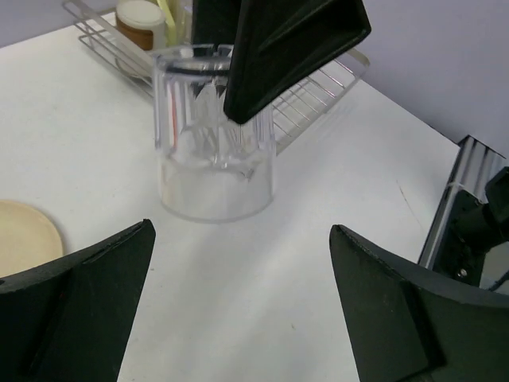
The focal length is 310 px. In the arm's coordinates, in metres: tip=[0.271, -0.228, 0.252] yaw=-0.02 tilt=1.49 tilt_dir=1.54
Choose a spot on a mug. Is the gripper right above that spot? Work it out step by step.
Mug: at (140, 19)
Spot straight below the gripper: (195, 329)
Error right in the picture ≈ -0.132 m
Error up in the picture ≈ 0.361 m
Picture right, in the arm's axes = (cos(yaw), sin(yaw)) = (cos(-0.02), sin(-0.02)) = (1.000, -0.020)
Picture up, in the arm's axes = (-sin(yaw), cos(yaw)) = (0.020, 1.000)
Move = error right × picture right + error up × picture up = -0.132 × (1.000, -0.020) + 0.361 × (0.020, 1.000) = (-0.125, 0.364) m
Target = tip + move = (0.271, -0.228) + (-0.125, 0.364) = (0.146, 0.136) m
Distance to move = √((-0.125)² + 0.364²) = 0.385 m
Lined up (within 0.02 m)? 0.385 ≥ 0.02, so no
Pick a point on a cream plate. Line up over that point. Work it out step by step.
Cream plate: at (30, 242)
Spot straight below the gripper: (195, 329)
Error right in the picture ≈ -0.192 m
Error up in the picture ≈ 0.075 m
Picture right, in the arm's axes = (cos(yaw), sin(yaw)) = (cos(-0.02), sin(-0.02)) = (1.000, -0.020)
Picture up, in the arm's axes = (-sin(yaw), cos(yaw)) = (0.020, 1.000)
Move = error right × picture right + error up × picture up = -0.192 × (1.000, -0.020) + 0.075 × (0.020, 1.000) = (-0.191, 0.079) m
Target = tip + move = (0.271, -0.228) + (-0.191, 0.079) = (0.080, -0.149) m
Distance to move = √((-0.191)² + 0.079²) = 0.207 m
Already lined up (within 0.02 m)? 0.207 ≥ 0.02, so no
